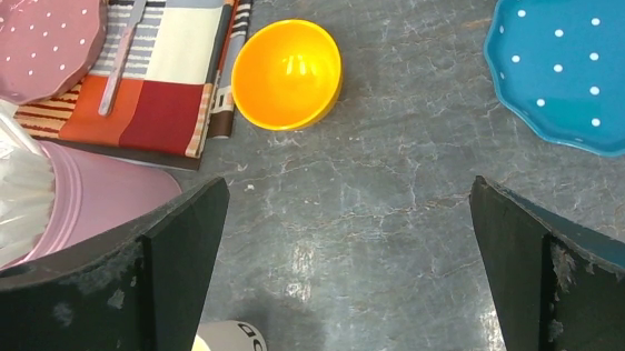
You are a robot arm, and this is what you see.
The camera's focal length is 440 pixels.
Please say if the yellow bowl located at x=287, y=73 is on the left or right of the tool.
left
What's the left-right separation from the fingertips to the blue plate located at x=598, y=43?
22.9 centimetres right
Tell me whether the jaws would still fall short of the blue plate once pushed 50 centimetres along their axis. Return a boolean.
false
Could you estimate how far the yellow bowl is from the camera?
around 45.0 centimetres
